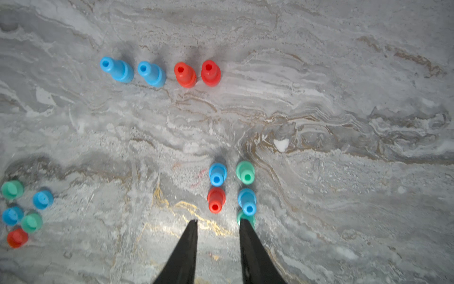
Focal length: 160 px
What's the distance between the gripper's fingertips and the red cap at pixel column 210, row 69?

Approx. 6 inches

